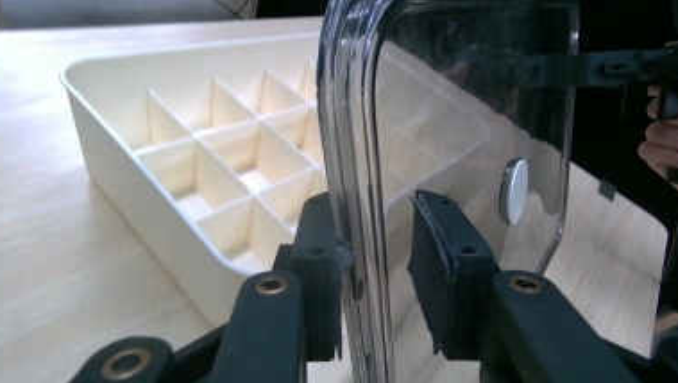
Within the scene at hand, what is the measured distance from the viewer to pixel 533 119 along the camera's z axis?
0.907 feet

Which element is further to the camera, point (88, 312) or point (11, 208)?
point (11, 208)

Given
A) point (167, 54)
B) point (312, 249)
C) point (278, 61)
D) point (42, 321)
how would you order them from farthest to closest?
point (278, 61)
point (167, 54)
point (42, 321)
point (312, 249)

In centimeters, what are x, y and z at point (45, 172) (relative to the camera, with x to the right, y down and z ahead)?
(-20.4, -1.3, 26.8)

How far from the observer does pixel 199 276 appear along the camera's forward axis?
7.95 inches

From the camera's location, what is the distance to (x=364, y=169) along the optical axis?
8.5cm

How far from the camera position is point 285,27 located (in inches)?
23.26

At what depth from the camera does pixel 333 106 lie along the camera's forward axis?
8.4 cm

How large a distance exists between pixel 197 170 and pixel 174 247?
0.084 metres

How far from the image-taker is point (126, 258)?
241 mm

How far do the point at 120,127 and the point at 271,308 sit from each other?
0.907 feet

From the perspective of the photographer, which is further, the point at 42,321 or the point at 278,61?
the point at 278,61

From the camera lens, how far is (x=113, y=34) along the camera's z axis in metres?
0.421

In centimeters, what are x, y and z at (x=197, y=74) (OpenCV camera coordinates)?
(-11.4, -9.4, 31.3)

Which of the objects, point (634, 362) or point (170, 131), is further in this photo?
point (170, 131)

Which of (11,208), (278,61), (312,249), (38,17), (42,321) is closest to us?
(312,249)

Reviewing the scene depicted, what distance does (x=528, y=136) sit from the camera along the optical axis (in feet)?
0.888

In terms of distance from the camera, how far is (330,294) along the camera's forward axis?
0.257ft

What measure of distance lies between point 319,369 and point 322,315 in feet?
0.562

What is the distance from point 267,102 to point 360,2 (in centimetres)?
30.5

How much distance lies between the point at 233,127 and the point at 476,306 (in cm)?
24.6

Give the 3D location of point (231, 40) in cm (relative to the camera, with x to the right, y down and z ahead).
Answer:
(-13.8, -19.5, 50.3)

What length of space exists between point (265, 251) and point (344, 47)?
7.67 inches
